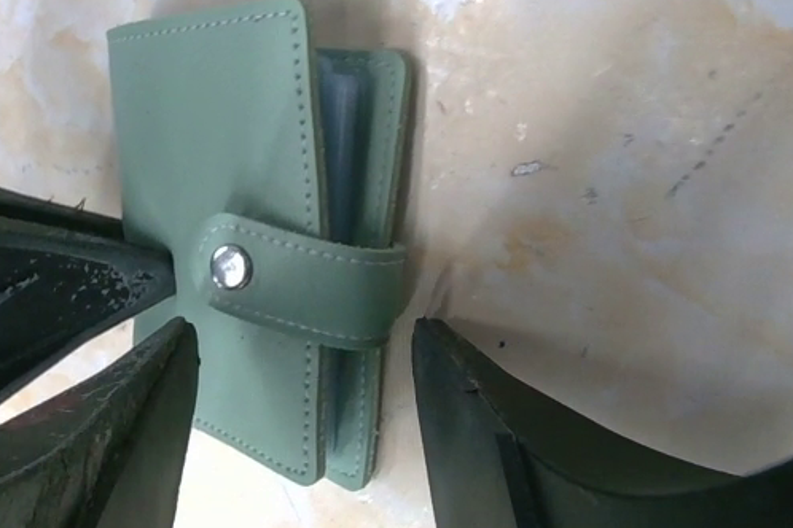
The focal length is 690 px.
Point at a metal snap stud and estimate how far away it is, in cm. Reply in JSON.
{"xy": [230, 263], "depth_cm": 14.8}
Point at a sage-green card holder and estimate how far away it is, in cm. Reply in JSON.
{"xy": [285, 298], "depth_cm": 14.6}
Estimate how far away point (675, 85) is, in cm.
11.6
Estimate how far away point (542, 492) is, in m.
0.069
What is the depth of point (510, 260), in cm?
13.9
